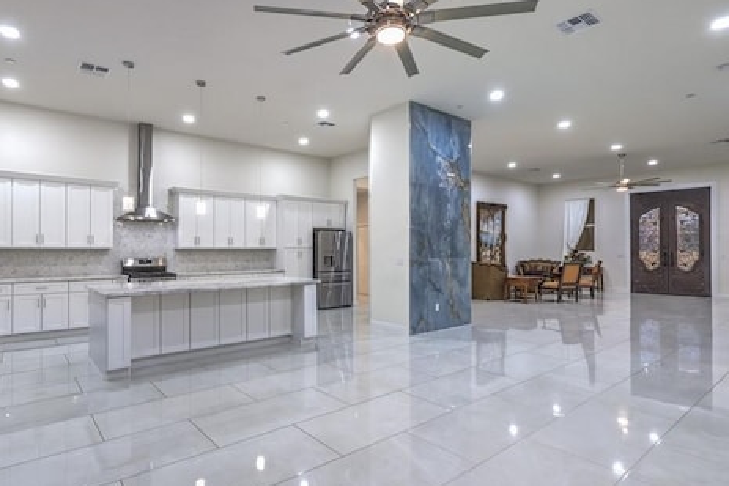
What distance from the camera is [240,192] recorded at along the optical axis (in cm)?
797

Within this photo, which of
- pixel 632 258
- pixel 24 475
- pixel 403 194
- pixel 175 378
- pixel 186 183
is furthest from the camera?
pixel 632 258

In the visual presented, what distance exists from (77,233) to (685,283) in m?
13.9

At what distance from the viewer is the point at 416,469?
96.4 inches

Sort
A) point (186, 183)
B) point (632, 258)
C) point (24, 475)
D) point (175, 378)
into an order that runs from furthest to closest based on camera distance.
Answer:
point (632, 258)
point (186, 183)
point (175, 378)
point (24, 475)

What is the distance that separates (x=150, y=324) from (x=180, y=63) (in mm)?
2999

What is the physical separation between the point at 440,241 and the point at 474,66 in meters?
2.57

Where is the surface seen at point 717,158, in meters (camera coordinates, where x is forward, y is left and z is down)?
(10.75, -8.16, -1.97)

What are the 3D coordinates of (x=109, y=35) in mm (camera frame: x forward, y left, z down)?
(4069, 2578, -2088)

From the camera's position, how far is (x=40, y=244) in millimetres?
5585

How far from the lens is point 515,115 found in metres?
7.18

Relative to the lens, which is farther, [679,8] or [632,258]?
[632,258]

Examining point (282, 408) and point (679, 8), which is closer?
point (282, 408)

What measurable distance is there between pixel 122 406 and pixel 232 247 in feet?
15.7

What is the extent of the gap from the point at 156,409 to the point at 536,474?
2.69 m

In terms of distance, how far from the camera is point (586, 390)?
154 inches

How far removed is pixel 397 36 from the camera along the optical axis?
2.93m

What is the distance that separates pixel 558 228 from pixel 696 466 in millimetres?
12244

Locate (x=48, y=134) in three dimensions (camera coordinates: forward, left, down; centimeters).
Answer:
(604, 484, -165)

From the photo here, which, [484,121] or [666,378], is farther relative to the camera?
[484,121]

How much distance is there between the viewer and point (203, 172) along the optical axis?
773 centimetres

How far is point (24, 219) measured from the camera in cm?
548

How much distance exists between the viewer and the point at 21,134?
19.1 feet
